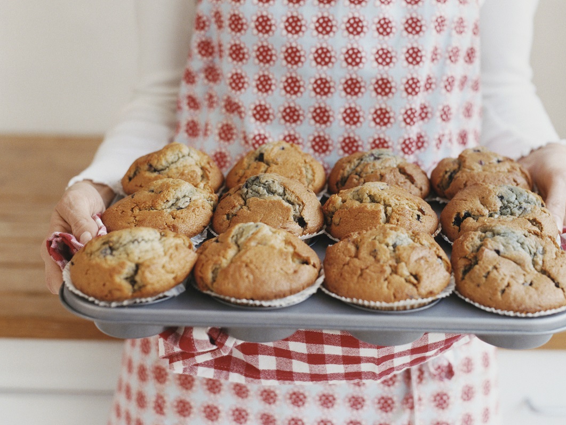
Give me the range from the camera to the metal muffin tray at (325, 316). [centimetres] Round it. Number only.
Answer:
57
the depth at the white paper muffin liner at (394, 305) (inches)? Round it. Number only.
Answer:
23
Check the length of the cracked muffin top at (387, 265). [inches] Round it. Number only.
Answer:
3
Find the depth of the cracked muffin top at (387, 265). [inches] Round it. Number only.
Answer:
23
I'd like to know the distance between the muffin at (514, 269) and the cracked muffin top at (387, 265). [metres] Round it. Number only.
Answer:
0.08
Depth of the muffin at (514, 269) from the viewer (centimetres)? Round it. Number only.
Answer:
59
